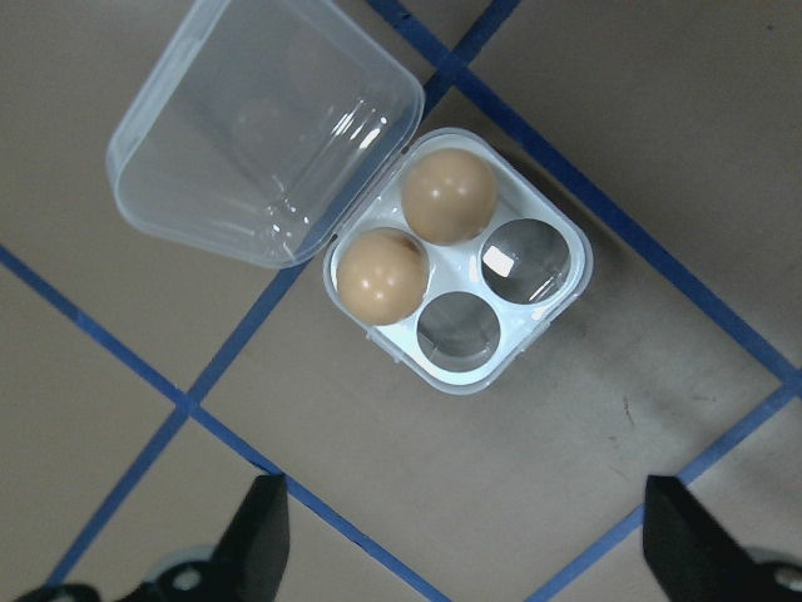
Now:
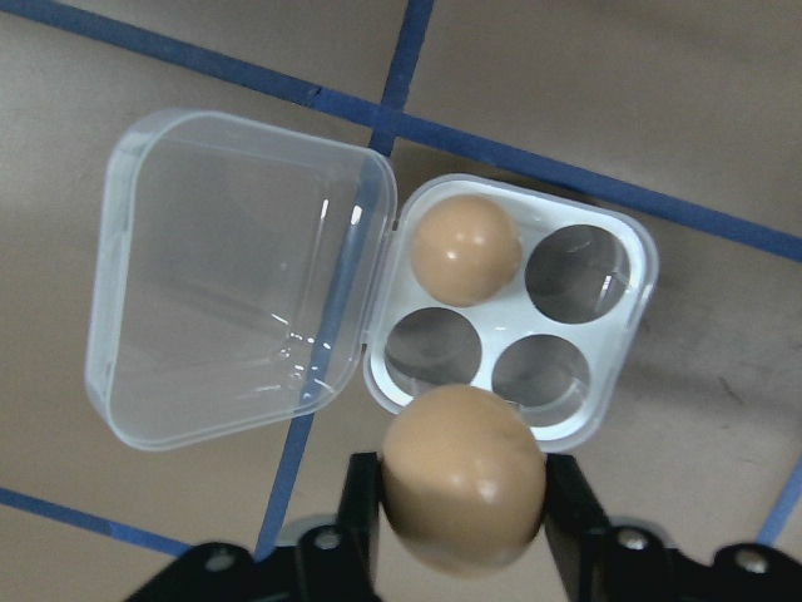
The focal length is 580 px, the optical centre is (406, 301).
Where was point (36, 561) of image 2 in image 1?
[2, 318]
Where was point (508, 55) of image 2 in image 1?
[569, 60]
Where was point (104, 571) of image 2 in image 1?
[57, 349]
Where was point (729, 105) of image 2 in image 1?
[726, 179]
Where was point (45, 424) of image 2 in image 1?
[58, 205]
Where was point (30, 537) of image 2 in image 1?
[5, 295]
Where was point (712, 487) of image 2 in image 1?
[581, 482]
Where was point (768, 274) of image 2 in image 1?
[698, 329]
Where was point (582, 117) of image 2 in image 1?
[606, 137]
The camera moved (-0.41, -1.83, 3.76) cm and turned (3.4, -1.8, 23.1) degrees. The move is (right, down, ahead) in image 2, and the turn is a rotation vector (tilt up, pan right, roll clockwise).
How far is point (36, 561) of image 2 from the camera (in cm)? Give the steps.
Same point in image 1: (2, 318)
Lens distortion: small
With the camera's turn undone = (2, 318) rotated by (-3.4, 1.8, -23.1) degrees = (69, 503)
Shift in y = 503 − 561 = -58 px
Pixels from centre = 503 − 301 = 202 px
Depth = (focal length × move down − pixels from centre × move ahead) / shift = (580 × (-1.83) − 202 × 3.76) / (-58) = (-1061.4 − 759.52) / (-58) = -1820.92 / (-58) = 31.4 cm
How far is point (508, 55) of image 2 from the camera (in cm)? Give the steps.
Same point in image 1: (569, 60)
Lens distortion: small
With the camera's turn undone = (569, 60) rotated by (-3.4, 1.8, -23.1) degrees = (485, 50)
Shift in x = 485 − 508 = -23 px
Pixels from centre = 485 − 406 = 79 px
Depth = (focal length × move right − pixels from centre × move ahead) / shift = (580 × (-0.41) − 79 × 3.76) / (-23) = (-237.8 − 297.04) / (-23) = -534.84 / (-23) = 23.3 cm
